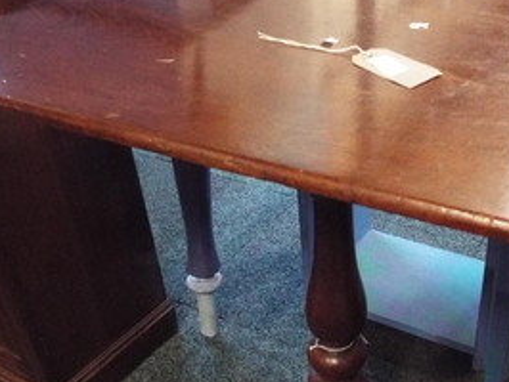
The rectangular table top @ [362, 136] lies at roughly three feet from the camera.
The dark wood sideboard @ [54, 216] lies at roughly five feet from the camera.
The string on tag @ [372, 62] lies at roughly three feet from the camera.
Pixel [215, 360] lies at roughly six feet from the camera.
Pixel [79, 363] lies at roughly five feet from the camera.
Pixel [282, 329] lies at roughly six feet from the camera.
